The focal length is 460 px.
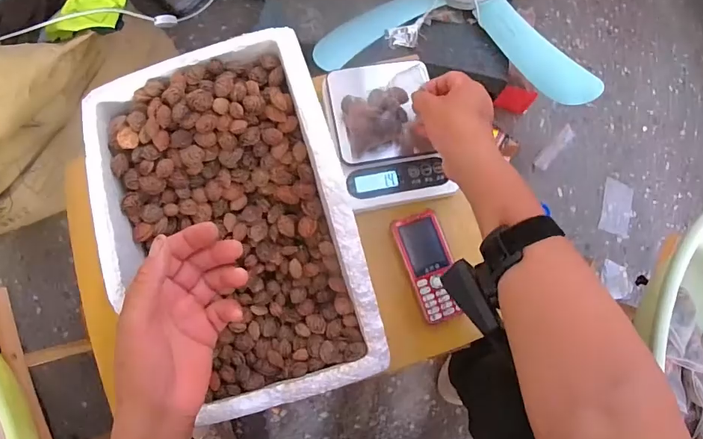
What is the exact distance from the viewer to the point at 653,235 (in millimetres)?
865

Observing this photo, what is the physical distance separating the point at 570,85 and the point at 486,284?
0.538 meters

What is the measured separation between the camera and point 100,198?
356mm

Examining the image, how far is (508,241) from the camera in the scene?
0.333 m

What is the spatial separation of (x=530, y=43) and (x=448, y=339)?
56.3 centimetres

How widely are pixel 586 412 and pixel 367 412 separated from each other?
1.912ft

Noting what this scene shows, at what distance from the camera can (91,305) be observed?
47.7 cm

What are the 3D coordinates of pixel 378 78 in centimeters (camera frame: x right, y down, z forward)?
(2.9, -15.7, 49.3)

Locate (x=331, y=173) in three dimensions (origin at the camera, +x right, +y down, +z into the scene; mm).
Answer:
(-16, -38, 379)

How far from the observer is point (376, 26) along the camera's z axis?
2.608 feet

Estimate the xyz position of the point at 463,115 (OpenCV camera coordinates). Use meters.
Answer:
(0.098, -0.093, 0.390)

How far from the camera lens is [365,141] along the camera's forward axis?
49.5cm

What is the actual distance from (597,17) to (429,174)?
0.856 metres

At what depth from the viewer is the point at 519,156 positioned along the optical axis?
0.894m

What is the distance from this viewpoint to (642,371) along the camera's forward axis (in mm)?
237

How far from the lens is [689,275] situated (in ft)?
1.786

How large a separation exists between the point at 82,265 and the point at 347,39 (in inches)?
23.03
